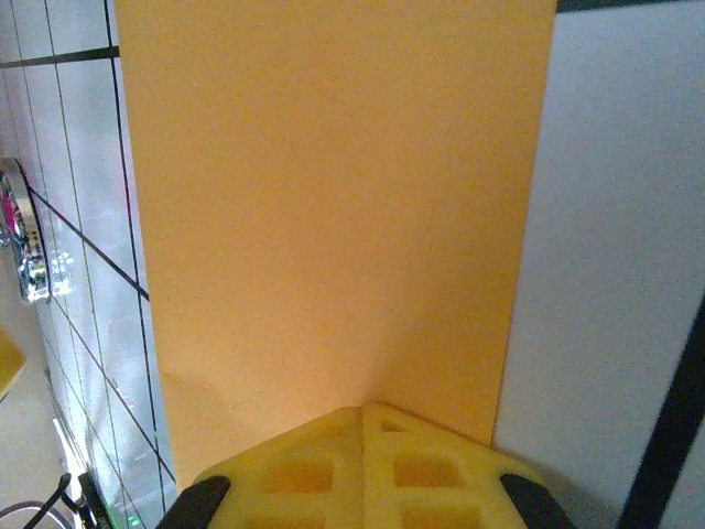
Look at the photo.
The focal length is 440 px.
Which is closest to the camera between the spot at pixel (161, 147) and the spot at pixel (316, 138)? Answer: The spot at pixel (316, 138).
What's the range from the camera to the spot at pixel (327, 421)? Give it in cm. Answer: Approx. 8.2 centimetres.
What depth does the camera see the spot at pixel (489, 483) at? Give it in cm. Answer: Approx. 6.1 centimetres.
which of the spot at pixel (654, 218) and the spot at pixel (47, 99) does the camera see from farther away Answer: The spot at pixel (47, 99).
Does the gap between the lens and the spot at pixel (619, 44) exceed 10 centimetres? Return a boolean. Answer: False
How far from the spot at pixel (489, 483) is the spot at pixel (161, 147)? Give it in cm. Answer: Approx. 13.8 centimetres.
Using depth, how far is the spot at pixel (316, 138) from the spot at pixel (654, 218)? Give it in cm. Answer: Approx. 6.0 centimetres.
